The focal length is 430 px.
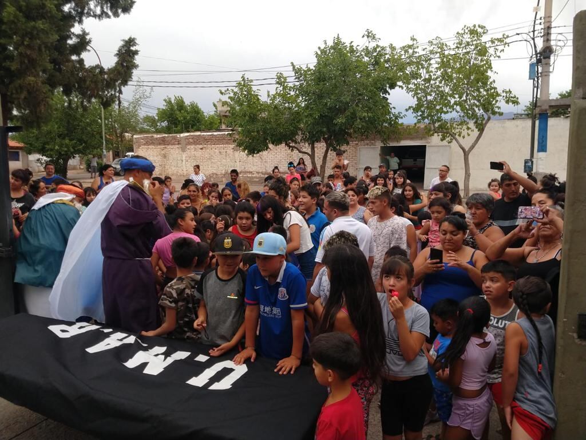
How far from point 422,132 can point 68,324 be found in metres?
18.7

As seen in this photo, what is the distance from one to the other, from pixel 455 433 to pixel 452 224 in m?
1.53

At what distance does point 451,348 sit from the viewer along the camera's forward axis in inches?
106

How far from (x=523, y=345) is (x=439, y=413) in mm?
817

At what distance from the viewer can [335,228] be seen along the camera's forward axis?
4.11 meters

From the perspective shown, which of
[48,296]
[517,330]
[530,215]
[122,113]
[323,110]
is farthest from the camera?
[122,113]

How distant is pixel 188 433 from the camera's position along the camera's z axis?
2271mm

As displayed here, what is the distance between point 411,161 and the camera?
79.7ft

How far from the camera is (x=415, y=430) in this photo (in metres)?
2.71

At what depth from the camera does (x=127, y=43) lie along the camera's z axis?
16297 millimetres

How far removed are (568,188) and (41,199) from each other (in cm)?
463

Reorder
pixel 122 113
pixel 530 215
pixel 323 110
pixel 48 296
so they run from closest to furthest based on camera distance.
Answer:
pixel 530 215 < pixel 48 296 < pixel 323 110 < pixel 122 113

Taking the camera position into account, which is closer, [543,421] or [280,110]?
[543,421]

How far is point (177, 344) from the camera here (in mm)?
3205

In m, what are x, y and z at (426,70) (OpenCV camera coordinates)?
(4.98, -5.58, 16.14)

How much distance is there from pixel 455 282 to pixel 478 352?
822 mm

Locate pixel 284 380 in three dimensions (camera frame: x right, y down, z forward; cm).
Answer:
(-5, 99, 267)

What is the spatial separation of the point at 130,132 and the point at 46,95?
31.6m

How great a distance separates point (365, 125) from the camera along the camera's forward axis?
15.5 metres

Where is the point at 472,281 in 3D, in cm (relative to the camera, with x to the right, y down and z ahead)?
(140, 47, 335)

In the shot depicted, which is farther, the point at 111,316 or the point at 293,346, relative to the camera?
the point at 111,316

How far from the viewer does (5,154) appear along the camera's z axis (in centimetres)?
434

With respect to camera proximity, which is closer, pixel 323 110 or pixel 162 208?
pixel 162 208
